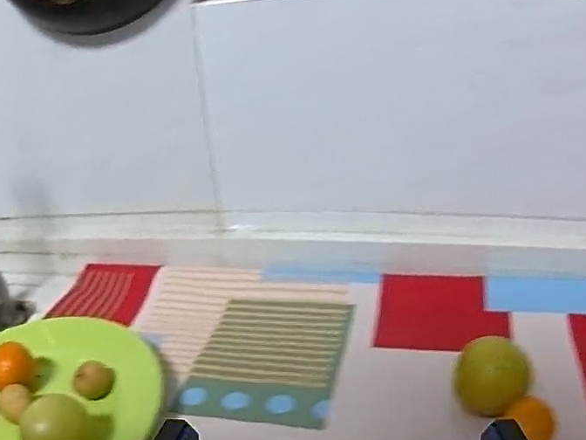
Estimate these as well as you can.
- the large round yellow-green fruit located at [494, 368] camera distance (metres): 0.305
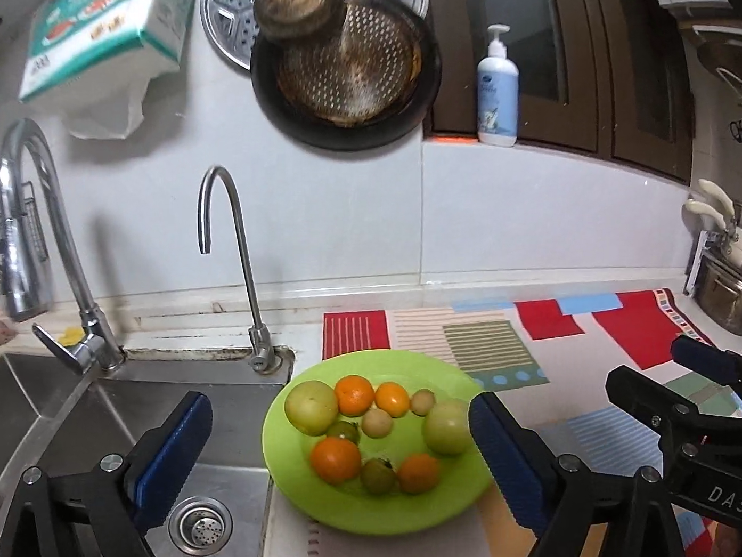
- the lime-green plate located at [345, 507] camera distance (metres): 0.216
